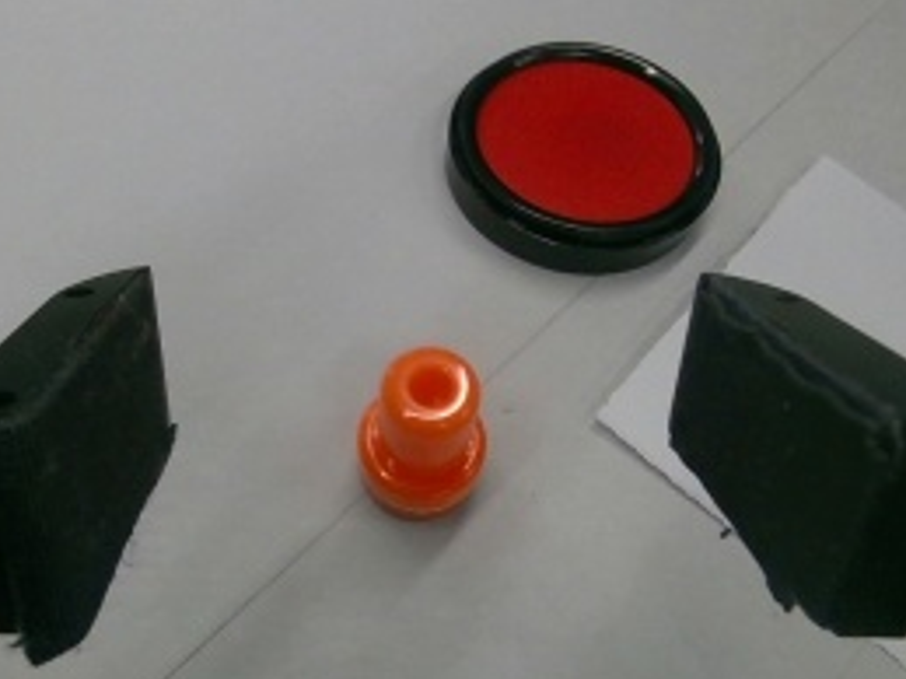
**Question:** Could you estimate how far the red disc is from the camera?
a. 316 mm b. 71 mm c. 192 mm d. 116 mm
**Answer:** c

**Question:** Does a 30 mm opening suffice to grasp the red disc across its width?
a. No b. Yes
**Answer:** a

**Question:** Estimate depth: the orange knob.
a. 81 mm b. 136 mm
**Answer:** b

